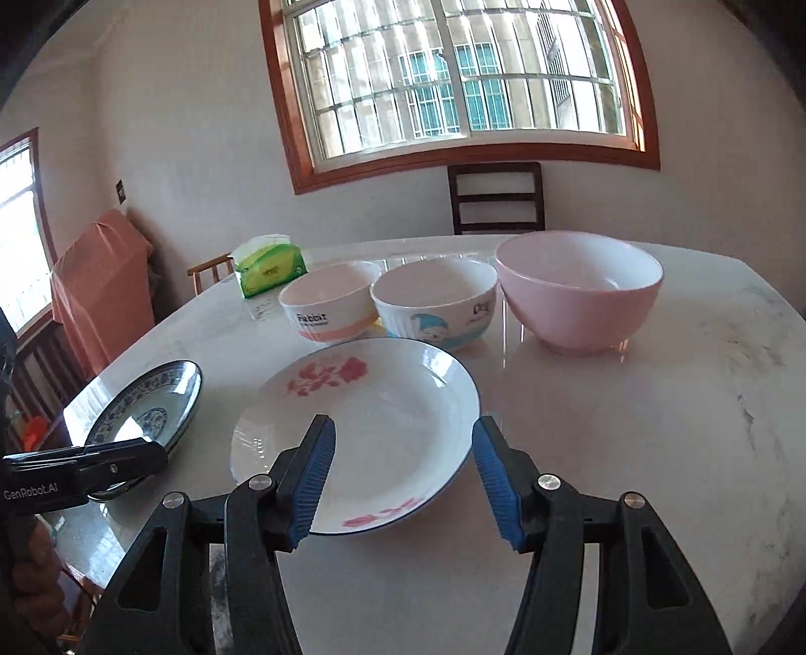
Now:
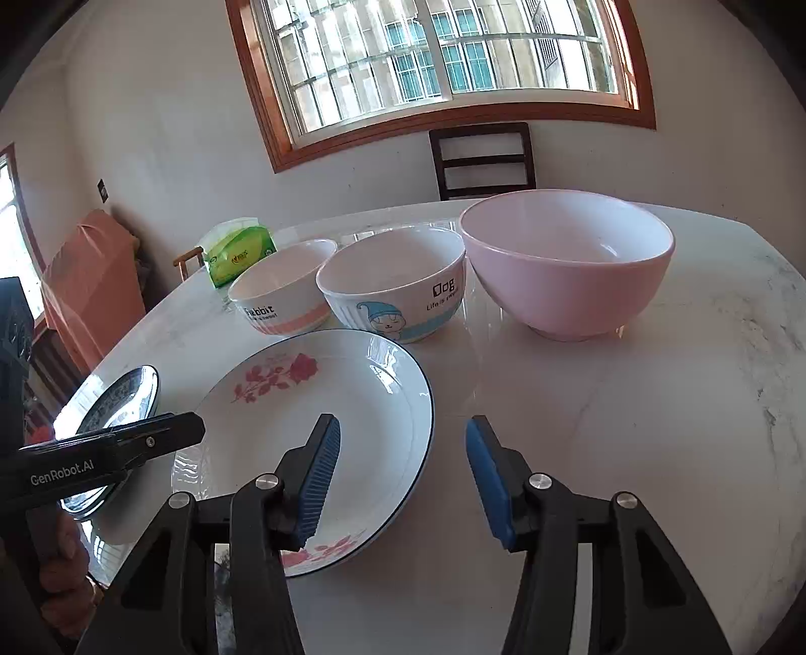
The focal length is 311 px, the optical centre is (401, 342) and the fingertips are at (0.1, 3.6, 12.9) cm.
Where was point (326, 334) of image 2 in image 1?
[377, 341]
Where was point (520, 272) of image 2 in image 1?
[541, 296]
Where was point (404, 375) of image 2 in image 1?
[453, 378]
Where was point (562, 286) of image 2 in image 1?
[573, 308]
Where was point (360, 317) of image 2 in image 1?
[412, 327]
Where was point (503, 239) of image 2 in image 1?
[530, 270]
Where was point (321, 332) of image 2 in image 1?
[372, 339]
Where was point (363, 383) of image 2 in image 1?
[411, 384]
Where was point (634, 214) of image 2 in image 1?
[634, 254]
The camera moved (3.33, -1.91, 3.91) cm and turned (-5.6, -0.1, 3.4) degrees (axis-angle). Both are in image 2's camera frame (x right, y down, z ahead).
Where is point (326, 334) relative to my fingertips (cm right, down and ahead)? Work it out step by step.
In image 1: (377, 341)
Lens distortion: small
Without the rotation = (377, 341) rotated by (5.6, 0.1, -3.4) degrees = (377, 312)
Parallax in x = 377 - 326 = 51 px
Pixels from centre = 377 - 401 = -24 px
Depth = (focal length · move right - pixels from centre · move ahead) / parallax = (311 · 3.33 - (-24) · 3.91) / 51 = (1035.63 - (-93.84)) / 51 = 1129.47 / 51 = 22.1 cm
Right of the camera = (x - centre x) · depth / focal length = (326 - 401) · 22.1 / 311 = -5.3 cm
Down from the camera = (y - centre y) · depth / focal length = (334 - 342) · 22.1 / 311 = -0.6 cm
Offset = (right, down, depth) - fingertips = (-5.3, -0.6, 22.1) - (0.1, 3.6, 12.9) = (-5.4, -4.2, 9.2) cm
Between the fingers? no
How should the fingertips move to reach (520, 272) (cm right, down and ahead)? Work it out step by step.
In image 1: (541, 296)
Lens distortion: too large to triangulate
Depth ≈ 14.6 cm
Right of the camera ≈ 6.0 cm
Down from the camera ≈ -3.5 cm
Offset = (right, down, depth) - fingertips = (6.0, -3.5, 14.6) - (0.1, 3.6, 12.9) = (5.9, -7.1, 1.7) cm
Between the fingers? no
